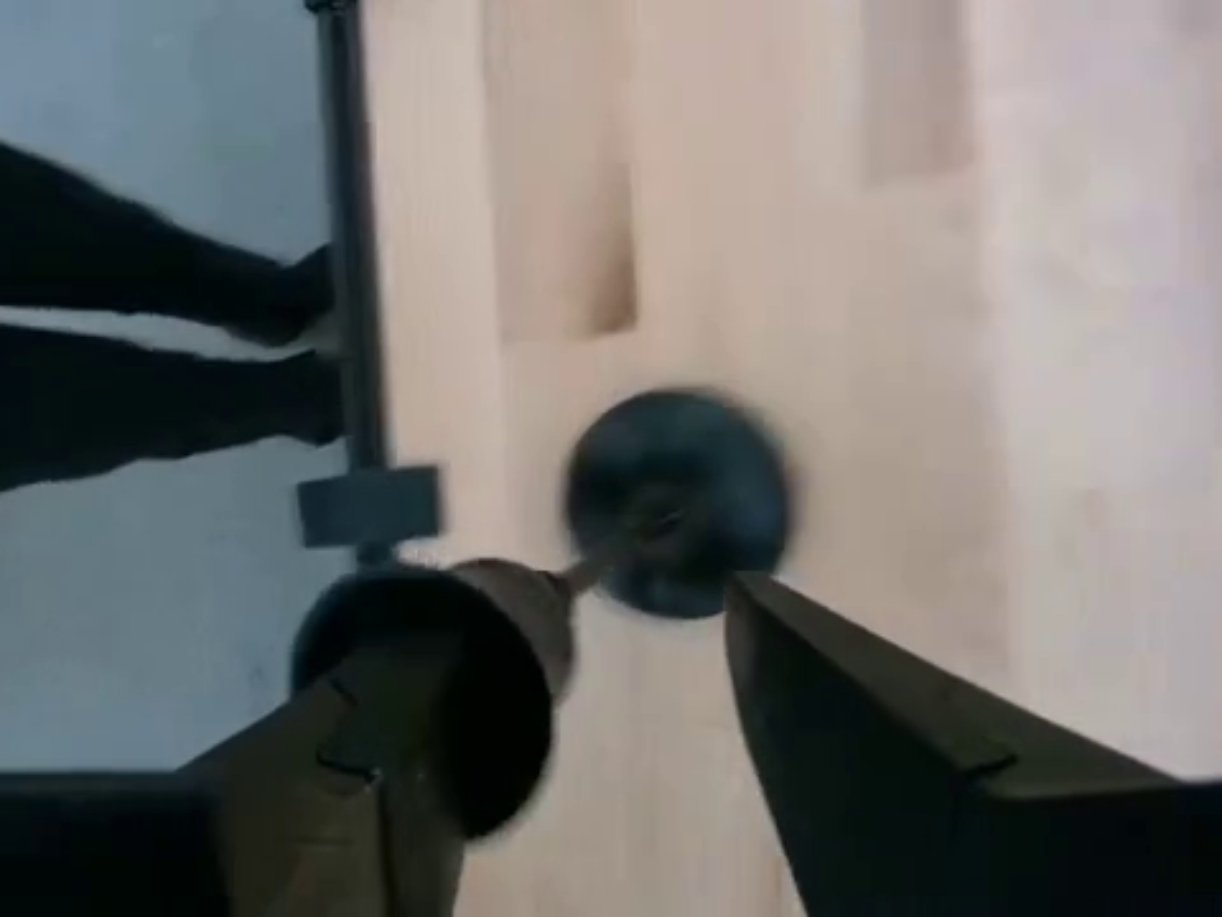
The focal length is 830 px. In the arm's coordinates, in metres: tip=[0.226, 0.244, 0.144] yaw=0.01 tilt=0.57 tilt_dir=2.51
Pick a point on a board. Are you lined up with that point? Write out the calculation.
Board: pixel (940, 220)
Going straight down, the gripper lands at: (787, 516)
Error right in the image: about 0.038 m
Error up in the image: about 0.081 m
Image right, in the arm's axes = (cos(yaw), sin(yaw)) = (cos(0.01), sin(0.01)) = (1.000, 0.010)
Image up, in the arm's axes = (-sin(yaw), cos(yaw)) = (-0.010, 1.000)
Move = error right * image right + error up * image up = 0.038 * (1.000, 0.010) + 0.081 * (-0.010, 1.000) = (0.037, 0.081) m
Goal = tip + move = (0.226, 0.244) + (0.037, 0.081) = (0.263, 0.325) m
Distance to move = sqrt(0.037^2 + 0.081^2) = 0.089 m
Lined up (within 0.02 m)? 0.089 >= 0.02, so no
